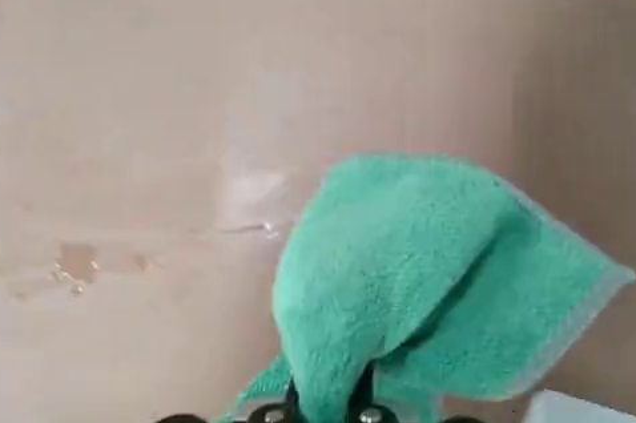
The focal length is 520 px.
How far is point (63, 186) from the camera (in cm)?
40.6
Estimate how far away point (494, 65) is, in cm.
31.4
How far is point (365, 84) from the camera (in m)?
0.333
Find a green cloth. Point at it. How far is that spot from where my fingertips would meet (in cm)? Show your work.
Where the fingertips would meet: pixel (338, 374), depth ~ 15.6 cm
Green cloth: pixel (421, 269), depth ~ 15.0 cm
Ahead = object depth - fingertip depth = 15.0 - 15.6 = -0.6 cm
Right of the fingertips ~ 2.4 cm
Down from the fingertips ~ -3.2 cm
Straight-line distance = sqrt(ahead**2 + right**2 + down**2) = sqrt((-0.6)**2 + 2.4**2 + (-3.2)**2) = 4.0 cm
